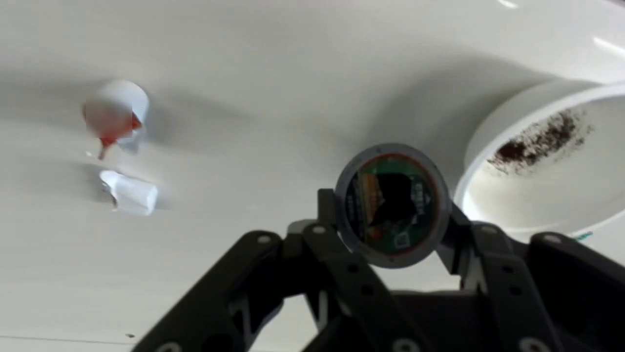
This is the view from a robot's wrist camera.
Operator: The tipped white cup near x=134, y=195 or the round coffee pod, farther from camera?
Robot: tipped white cup
Operator: Am I right that the tipped white cup near x=134, y=195 is wider than 6 centimetres?
Robot: no
Operator: Longest side of the tipped white cup near x=134, y=195 — how long, in centimetres? Digits only.
Robot: 4.2
Operator: How far is it from the small white cup near x=132, y=95 over to the tipped white cup near x=134, y=195, in centimetres? Digits only.
Robot: 9.1
